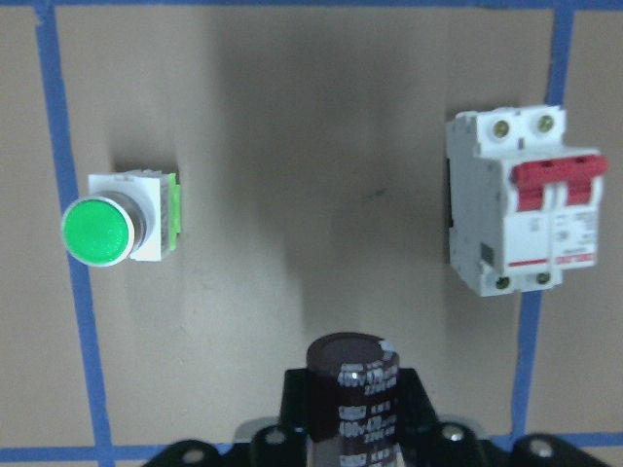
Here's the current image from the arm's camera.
Input: How far off is the spot at column 305, row 216 from whoever took this picture?
Output: It's 23 centimeters away.
Input: Need depth of the spot at column 89, row 102 from the camera.
Output: Approximately 21 centimeters.
Input: Need depth of the spot at column 120, row 132 from the camera.
Output: 21 centimeters or so.
Input: is the spot at column 274, row 89 nearer to camera compared to the spot at column 260, row 390
Output: yes
Input: Work out how far the spot at column 415, row 96 is from the camera's viewpoint.
Output: 21 centimeters from the camera.
Input: I need the actual distance from the spot at column 305, row 216 to the spot at column 274, row 89, not the on-screen one.
Output: I get 6 centimeters.
Input: How far does the spot at column 444, row 161 lie from the point of view of this shot?
Output: 22 centimeters.
